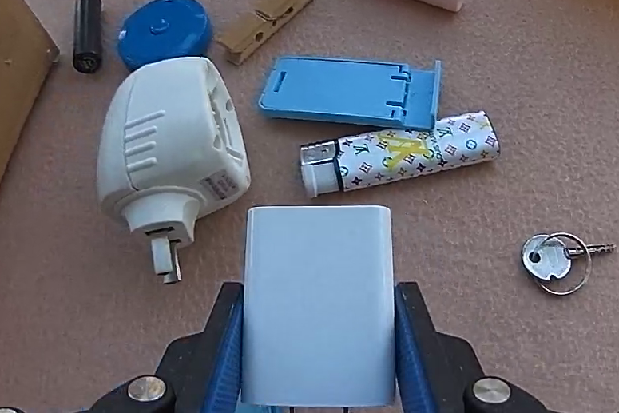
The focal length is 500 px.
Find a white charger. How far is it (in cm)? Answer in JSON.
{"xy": [171, 149], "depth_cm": 16.0}
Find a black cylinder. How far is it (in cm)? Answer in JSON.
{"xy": [86, 48], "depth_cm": 23.6}
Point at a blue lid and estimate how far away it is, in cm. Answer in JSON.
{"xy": [171, 26], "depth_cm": 23.7}
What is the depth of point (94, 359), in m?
0.177
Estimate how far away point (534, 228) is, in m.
0.187
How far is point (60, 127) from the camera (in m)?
0.232
